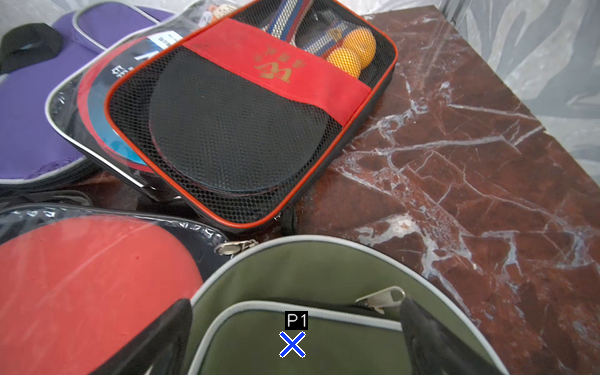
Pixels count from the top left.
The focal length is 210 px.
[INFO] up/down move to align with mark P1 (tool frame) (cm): 3.4 down
